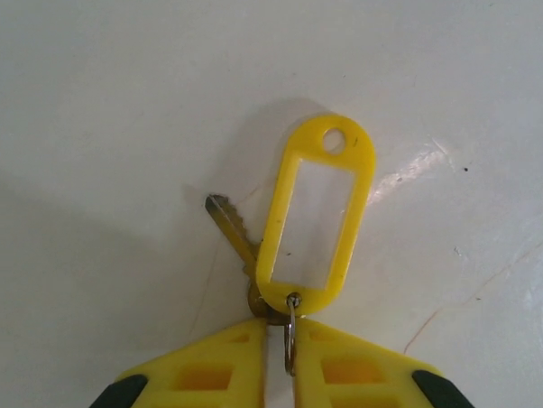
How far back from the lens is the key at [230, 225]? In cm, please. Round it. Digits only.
8
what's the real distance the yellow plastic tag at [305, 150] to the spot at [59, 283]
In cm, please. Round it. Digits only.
7
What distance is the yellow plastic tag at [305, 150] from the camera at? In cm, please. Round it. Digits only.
8
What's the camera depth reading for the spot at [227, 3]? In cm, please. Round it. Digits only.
7
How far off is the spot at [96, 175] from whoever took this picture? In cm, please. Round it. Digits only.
8
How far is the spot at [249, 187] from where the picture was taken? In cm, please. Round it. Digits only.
8
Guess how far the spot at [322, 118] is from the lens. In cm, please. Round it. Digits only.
8
